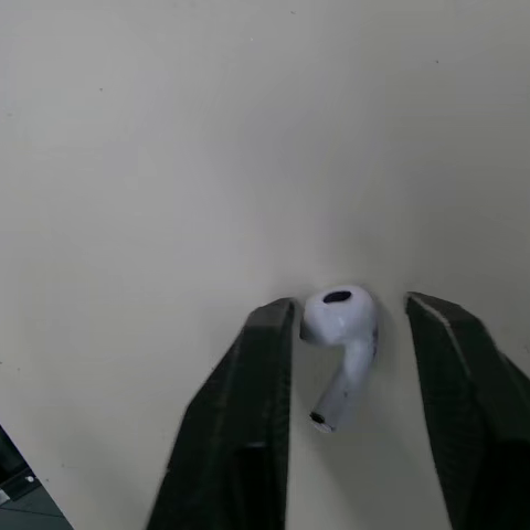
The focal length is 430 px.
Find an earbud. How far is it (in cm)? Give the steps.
Position in the image: (342, 322)
Opposite edges: (332, 431), (342, 286)
Size in the image = sqrt((342 - 332)**2 + (431 - 286)**2) = 145 px
Physical size ~ 3.1 cm
Distance from the camera = focal length * physical size / size in the image = 430 * 3.1 / 145 = 9.2 cm
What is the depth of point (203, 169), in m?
0.102
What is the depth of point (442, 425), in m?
0.075
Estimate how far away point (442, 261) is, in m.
0.096
